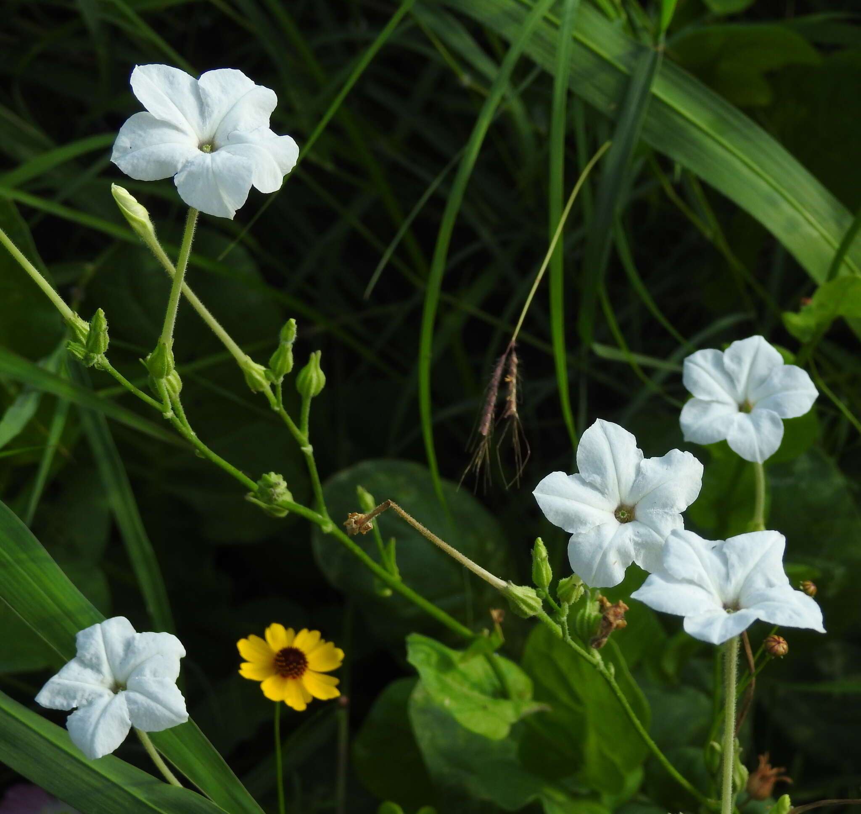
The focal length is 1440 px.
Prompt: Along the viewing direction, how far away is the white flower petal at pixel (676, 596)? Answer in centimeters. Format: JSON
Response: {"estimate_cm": 26.7}

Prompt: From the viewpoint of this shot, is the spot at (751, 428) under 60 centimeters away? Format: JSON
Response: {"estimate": true}

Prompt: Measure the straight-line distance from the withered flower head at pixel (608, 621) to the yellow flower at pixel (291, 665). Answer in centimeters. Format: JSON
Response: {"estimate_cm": 8.4}

